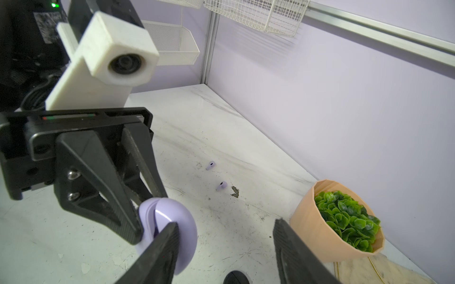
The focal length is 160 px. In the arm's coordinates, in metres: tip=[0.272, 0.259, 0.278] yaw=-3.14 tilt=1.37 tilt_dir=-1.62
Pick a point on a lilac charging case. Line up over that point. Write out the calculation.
Lilac charging case: at (160, 211)
Going straight down, the gripper lands: below the image
Error right in the image ≈ -0.039 m
Error up in the image ≈ 0.012 m
Image right, in the arm's axes = (cos(yaw), sin(yaw)) = (cos(-3.14), sin(-3.14)) = (-1.000, -0.002)
Image up, in the arm's axes = (-sin(yaw), cos(yaw)) = (0.002, -1.000)
Move = error right × image right + error up × image up = -0.039 × (-1.000, -0.002) + 0.012 × (0.002, -1.000) = (0.039, -0.012) m
New position = tip + move = (0.272, 0.259) + (0.039, -0.012) = (0.311, 0.247) m
Length of the move = √(0.039² + (-0.012)²) = 0.041 m
Lined up before the move (within 0.02 m)? 0.041 ≥ 0.02, so no
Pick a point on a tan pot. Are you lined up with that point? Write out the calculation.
Tan pot: at (329, 247)
Going straight down, the gripper lands: below the image
Error right in the image ≈ 0.244 m
Error up in the image ≈ 0.066 m
Image right, in the arm's axes = (cos(yaw), sin(yaw)) = (cos(-3.14), sin(-3.14)) = (-1.000, -0.002)
Image up, in the arm's axes = (-sin(yaw), cos(yaw)) = (0.002, -1.000)
Move = error right × image right + error up × image up = 0.244 × (-1.000, -0.002) + 0.066 × (0.002, -1.000) = (-0.244, -0.066) m
New position = tip + move = (0.272, 0.259) + (-0.244, -0.066) = (0.028, 0.193) m
Length of the move = √((-0.244)² + (-0.066)²) = 0.253 m
Lined up (within 0.02 m)? 0.253 ≥ 0.02, so no
